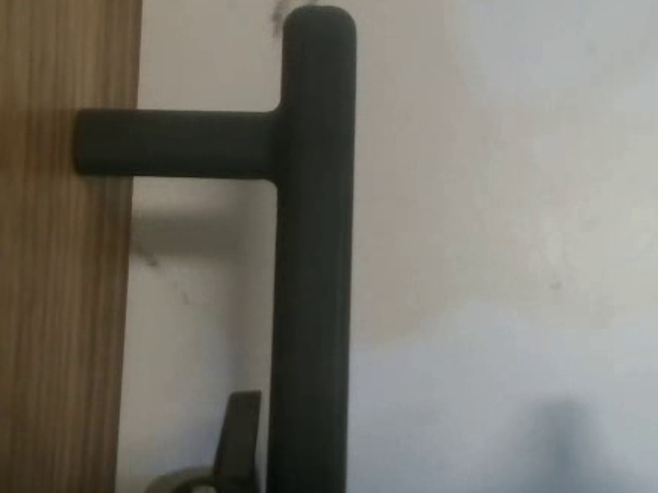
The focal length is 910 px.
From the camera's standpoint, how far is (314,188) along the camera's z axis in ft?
0.516

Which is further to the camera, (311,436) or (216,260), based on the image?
(216,260)

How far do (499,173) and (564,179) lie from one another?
0.056ft

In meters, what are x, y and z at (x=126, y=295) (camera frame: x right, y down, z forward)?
(-0.054, 0.013, 0.244)

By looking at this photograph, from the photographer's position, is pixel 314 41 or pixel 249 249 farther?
pixel 249 249

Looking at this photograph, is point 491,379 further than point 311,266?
Yes

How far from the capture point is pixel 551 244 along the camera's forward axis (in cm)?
24.4

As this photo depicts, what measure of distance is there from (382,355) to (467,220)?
0.140 feet

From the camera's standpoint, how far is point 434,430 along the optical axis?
239mm

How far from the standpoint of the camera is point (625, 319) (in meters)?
0.241

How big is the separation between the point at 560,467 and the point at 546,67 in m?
0.106

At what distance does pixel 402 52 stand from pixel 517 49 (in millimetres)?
31

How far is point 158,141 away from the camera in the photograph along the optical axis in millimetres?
165

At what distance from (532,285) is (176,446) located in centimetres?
10.3

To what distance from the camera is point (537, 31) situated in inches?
9.93

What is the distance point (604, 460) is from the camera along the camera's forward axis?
23.7 centimetres

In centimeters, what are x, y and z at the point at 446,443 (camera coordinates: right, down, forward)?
(3.0, 5.1, 23.8)

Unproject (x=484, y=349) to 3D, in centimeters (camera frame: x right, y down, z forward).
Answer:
(4.1, 2.7, 24.1)

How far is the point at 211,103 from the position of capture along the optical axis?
0.824 feet

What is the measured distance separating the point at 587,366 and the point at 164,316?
111 mm

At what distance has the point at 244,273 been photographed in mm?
245
